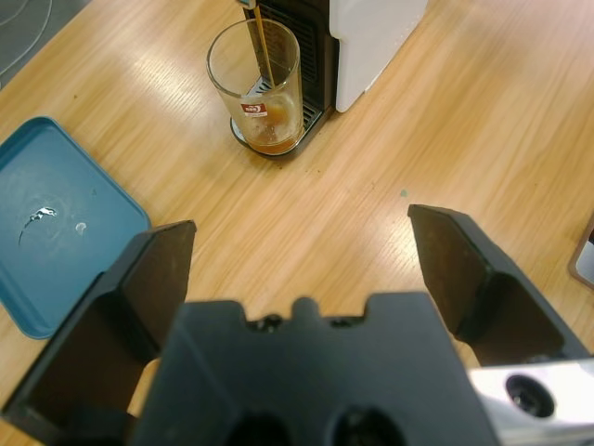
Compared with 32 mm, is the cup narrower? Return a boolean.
False
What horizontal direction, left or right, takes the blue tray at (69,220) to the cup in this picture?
Right
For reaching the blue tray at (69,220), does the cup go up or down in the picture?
Down
